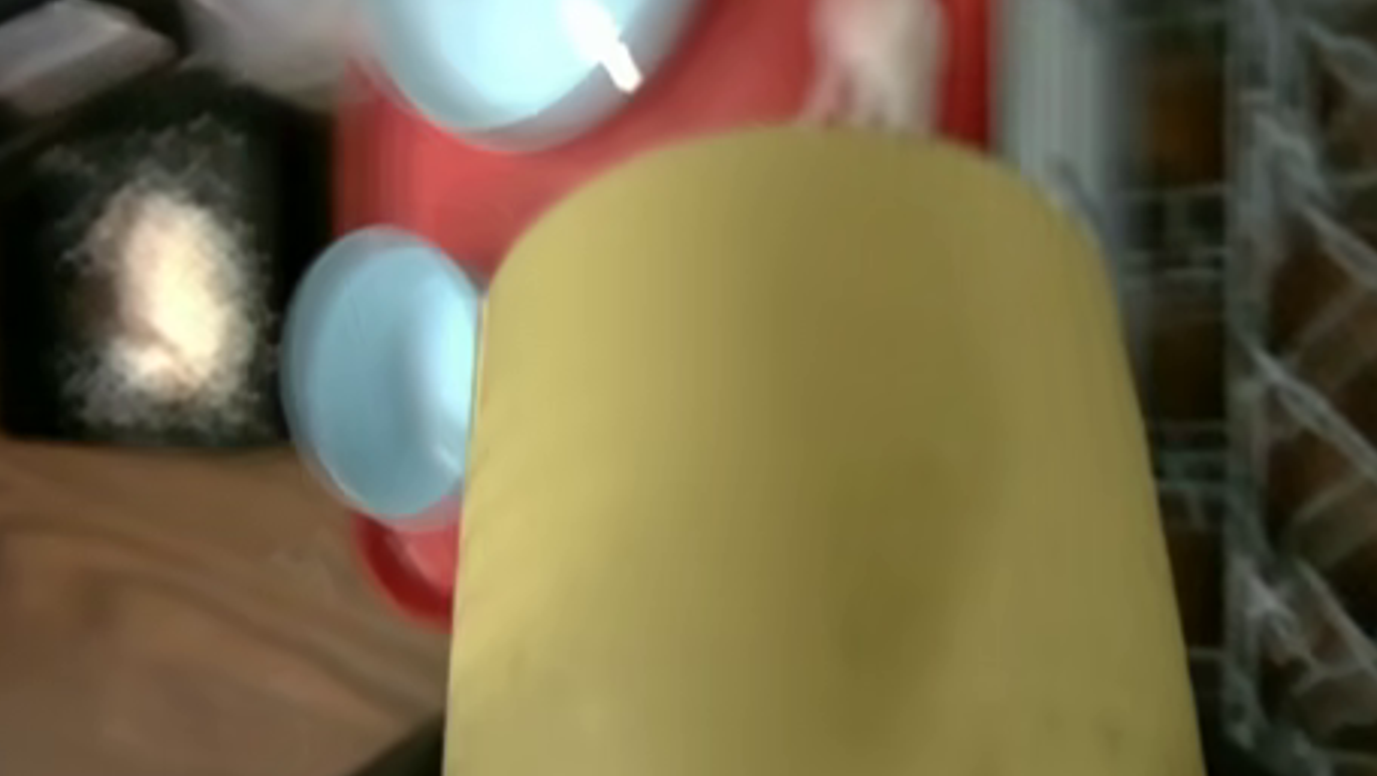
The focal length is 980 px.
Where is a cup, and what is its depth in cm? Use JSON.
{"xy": [813, 526], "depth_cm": 7.1}
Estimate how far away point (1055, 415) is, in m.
0.082
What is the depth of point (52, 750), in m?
0.627
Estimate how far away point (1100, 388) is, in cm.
8.8
